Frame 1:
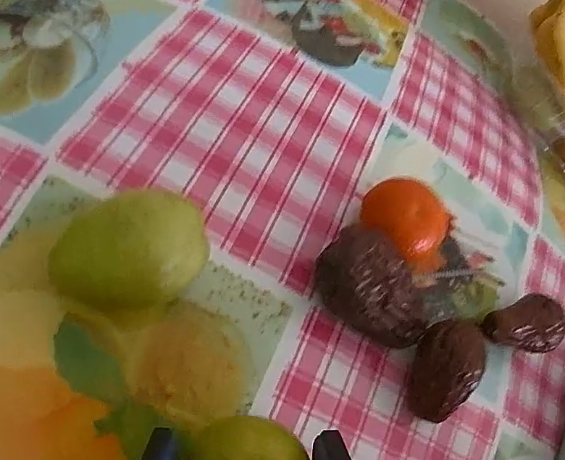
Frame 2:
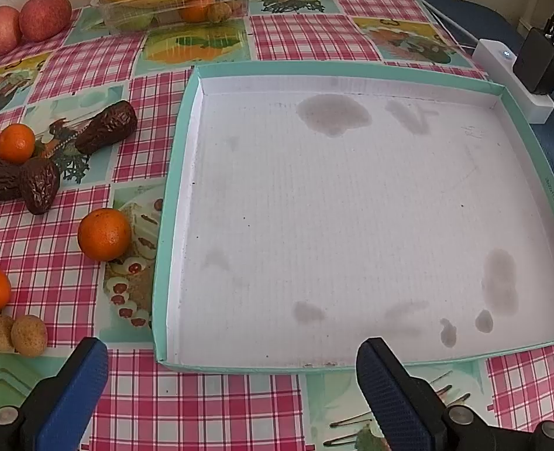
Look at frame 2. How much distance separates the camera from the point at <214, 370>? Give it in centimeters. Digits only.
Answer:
17.1
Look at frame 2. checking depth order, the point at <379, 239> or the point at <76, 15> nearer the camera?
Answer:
point at <379, 239>
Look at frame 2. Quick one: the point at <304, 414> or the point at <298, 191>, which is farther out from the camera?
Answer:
point at <298, 191>
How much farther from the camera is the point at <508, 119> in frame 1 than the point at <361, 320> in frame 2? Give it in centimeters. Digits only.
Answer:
10.8
